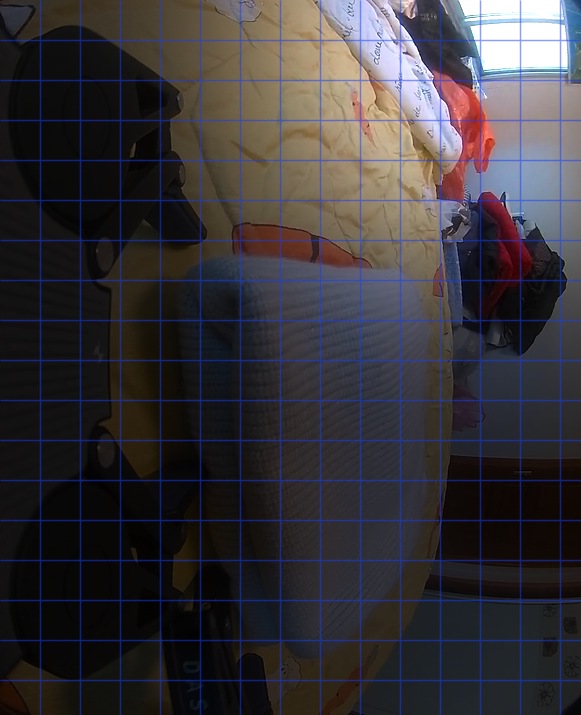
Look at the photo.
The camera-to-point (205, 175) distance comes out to 16 centimetres.
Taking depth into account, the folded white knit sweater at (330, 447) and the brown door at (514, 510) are 269 centimetres apart.
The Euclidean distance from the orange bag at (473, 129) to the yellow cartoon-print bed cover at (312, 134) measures 90 centimetres.
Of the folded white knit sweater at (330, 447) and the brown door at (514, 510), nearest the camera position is the folded white knit sweater.
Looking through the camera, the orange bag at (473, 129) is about 73 centimetres away.
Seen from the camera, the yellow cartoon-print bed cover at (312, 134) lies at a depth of 23 centimetres.
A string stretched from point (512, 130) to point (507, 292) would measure 163 centimetres.
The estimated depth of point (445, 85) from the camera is 68 centimetres.
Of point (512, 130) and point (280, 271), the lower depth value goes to point (280, 271).
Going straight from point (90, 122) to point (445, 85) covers 112 centimetres.
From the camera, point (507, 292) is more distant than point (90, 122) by 152 centimetres.
